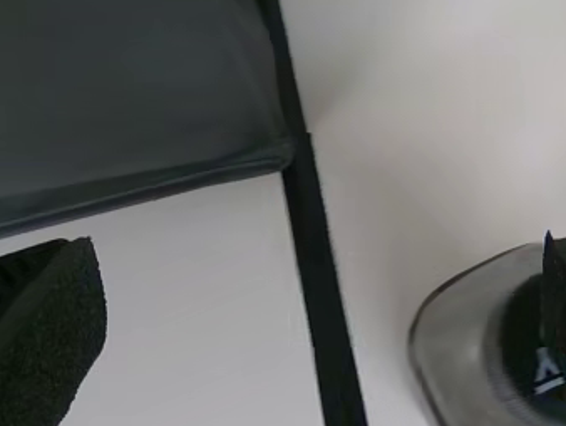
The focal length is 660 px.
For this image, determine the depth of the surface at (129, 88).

248 millimetres

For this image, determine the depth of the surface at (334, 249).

328 millimetres

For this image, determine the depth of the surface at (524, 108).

336 millimetres

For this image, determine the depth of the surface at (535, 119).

333 millimetres

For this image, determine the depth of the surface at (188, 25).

220 millimetres

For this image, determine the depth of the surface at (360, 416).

303 millimetres

